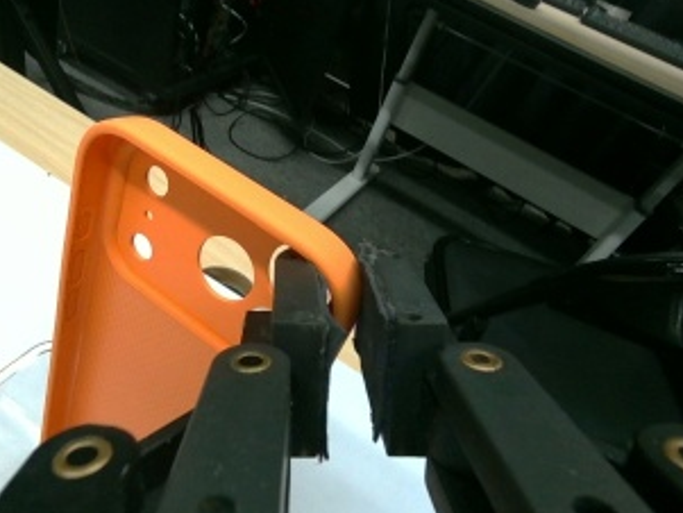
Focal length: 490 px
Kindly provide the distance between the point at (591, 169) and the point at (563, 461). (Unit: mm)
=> Approx. 1592 millimetres
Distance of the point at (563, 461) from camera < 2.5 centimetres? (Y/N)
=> N
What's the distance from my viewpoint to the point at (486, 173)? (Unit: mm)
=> Approx. 1558 millimetres
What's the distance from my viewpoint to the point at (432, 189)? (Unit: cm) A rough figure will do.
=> Approx. 190 centimetres
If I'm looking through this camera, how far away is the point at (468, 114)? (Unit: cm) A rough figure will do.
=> Approx. 148 centimetres
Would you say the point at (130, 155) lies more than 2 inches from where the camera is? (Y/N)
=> Y
